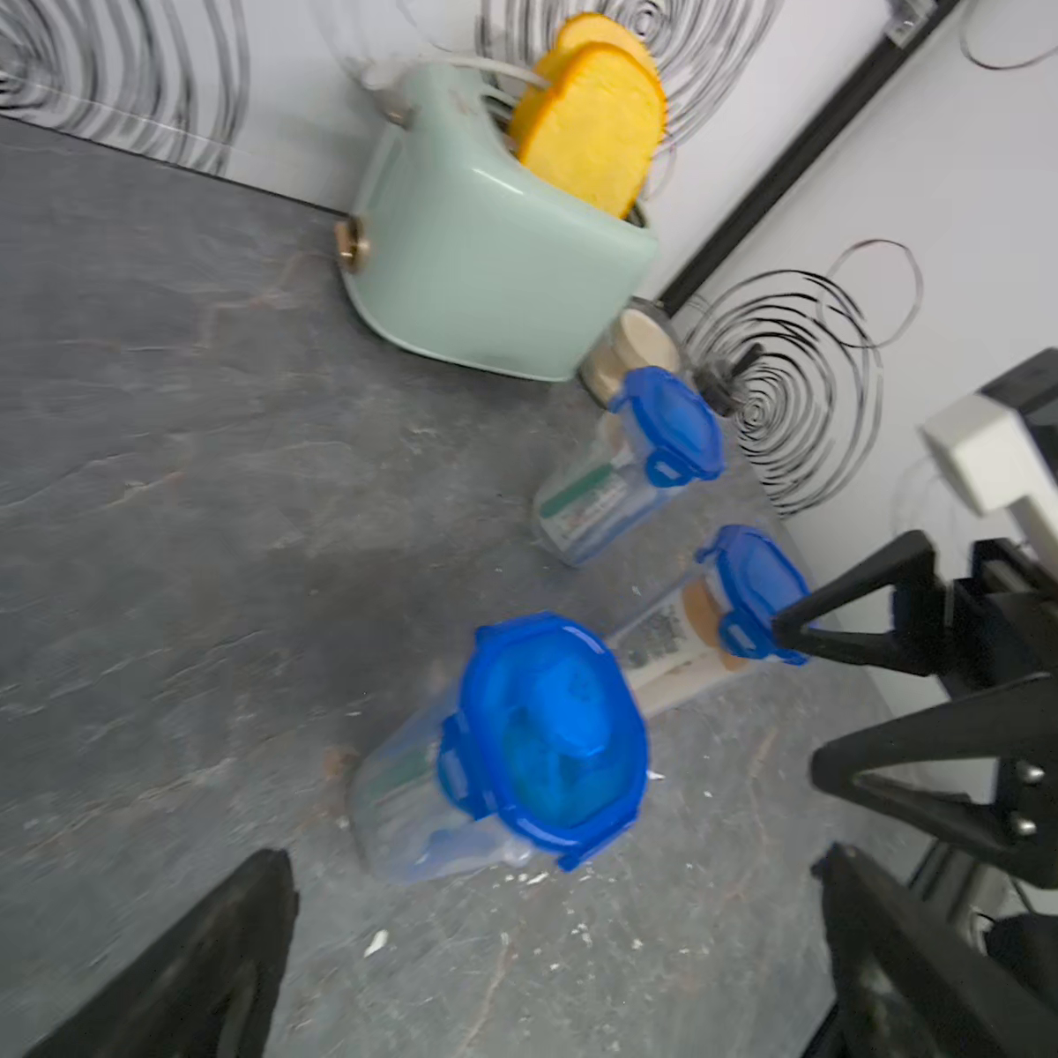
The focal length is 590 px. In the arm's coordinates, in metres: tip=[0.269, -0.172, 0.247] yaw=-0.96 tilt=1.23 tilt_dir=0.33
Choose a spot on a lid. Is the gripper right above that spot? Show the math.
Lid: pixel (678, 424)
Spot straight below the gripper: (205, 969)
Offset right in the picture ≈ 0.171 m
Offset up in the picture ≈ 0.284 m
Picture right, in the arm's axes = (cos(yaw), sin(yaw)) = (cos(-0.96), sin(-0.96)) = (0.574, -0.819)
Picture up, in the arm's axes = (-sin(yaw), cos(yaw)) = (0.819, 0.574)
Move = offset right × picture right + offset up × picture up = 0.171 × (0.574, -0.819) + 0.284 × (0.819, 0.574) = (0.331, 0.023) m
Target = tip + move = (0.269, -0.172) + (0.331, 0.023) = (0.600, -0.149) m
Length of the move = √(0.331² + 0.023²) = 0.332 m
Lined up (within 0.02 m)? 0.332 ≥ 0.02, so no
